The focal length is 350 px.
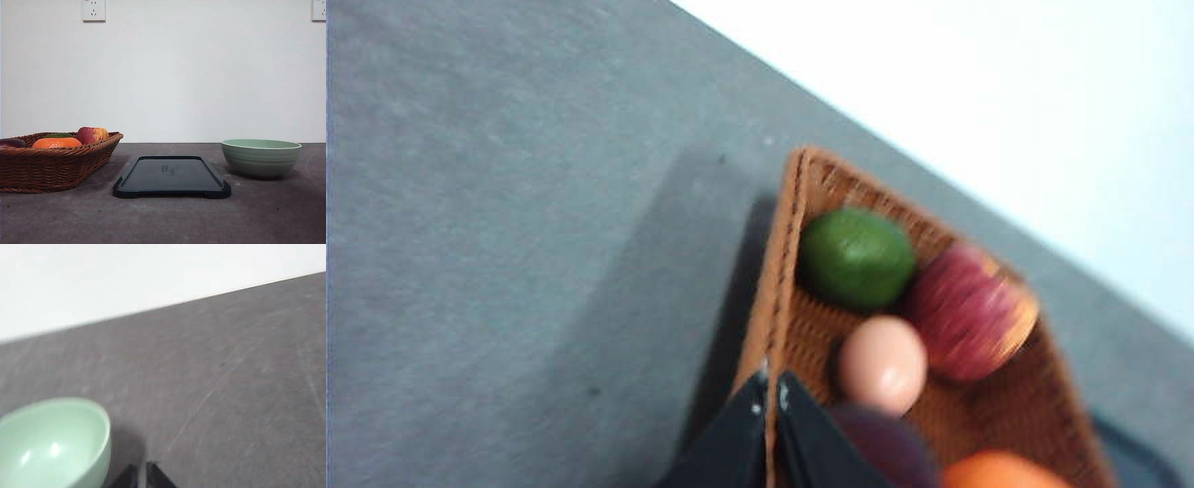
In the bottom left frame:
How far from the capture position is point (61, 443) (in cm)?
35.1

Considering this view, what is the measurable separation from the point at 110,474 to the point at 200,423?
0.10 metres

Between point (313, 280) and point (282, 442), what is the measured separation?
0.46 m

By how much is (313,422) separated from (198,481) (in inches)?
4.86

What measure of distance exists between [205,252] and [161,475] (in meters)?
0.64

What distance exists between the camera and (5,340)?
738 millimetres

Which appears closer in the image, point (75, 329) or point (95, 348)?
point (95, 348)

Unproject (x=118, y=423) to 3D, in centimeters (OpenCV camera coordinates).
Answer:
(-5.0, 6.5, 39.1)

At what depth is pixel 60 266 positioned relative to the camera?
2.241 ft

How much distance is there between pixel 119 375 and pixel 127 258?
0.952ft

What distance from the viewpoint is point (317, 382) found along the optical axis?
38.8 centimetres

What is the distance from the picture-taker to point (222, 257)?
0.70 meters

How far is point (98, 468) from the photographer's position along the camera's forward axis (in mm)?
260

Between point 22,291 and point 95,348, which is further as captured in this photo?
point 22,291

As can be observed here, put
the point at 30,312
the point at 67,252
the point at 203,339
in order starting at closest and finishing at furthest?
1. the point at 203,339
2. the point at 67,252
3. the point at 30,312

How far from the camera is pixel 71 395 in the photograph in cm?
47.2

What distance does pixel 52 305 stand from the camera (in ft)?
2.34

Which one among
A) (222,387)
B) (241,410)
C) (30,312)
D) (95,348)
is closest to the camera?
(241,410)

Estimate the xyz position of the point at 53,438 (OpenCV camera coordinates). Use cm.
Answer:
(-11.2, 7.4, 35.1)

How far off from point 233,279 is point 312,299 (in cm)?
17.0

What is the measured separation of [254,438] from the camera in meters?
0.33

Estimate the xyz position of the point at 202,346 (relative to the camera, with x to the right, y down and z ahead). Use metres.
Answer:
(0.058, -0.029, 0.527)

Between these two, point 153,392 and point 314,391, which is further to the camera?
point 153,392
